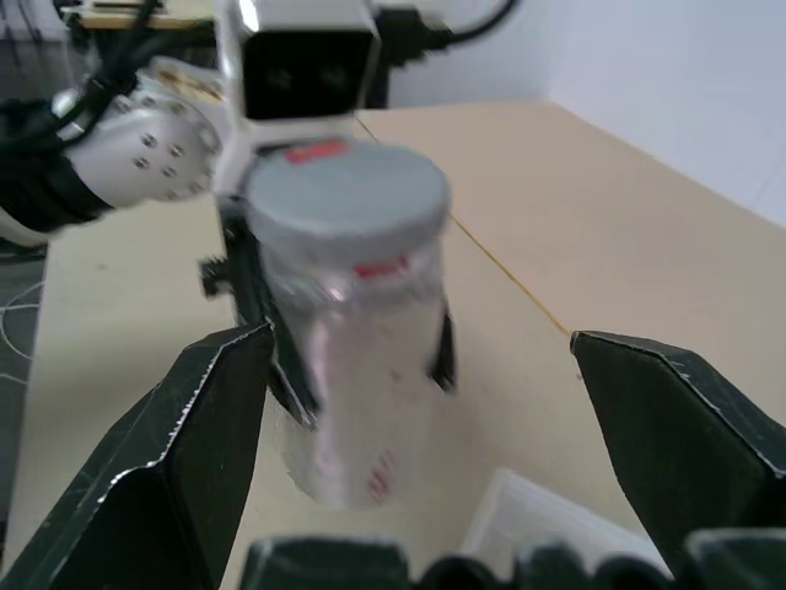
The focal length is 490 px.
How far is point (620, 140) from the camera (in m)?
0.771
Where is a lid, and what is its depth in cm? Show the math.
Pixel: (334, 203)
Endpoints: (247, 203), (448, 203)
Apparent span = 448 - 247 = 201 px
Physical span: about 4.9 cm
Depth = focal length * physical span / apparent span = 490 * 4.9 / 201 = 11.9 cm
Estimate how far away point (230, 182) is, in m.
0.188
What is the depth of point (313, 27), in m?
0.144
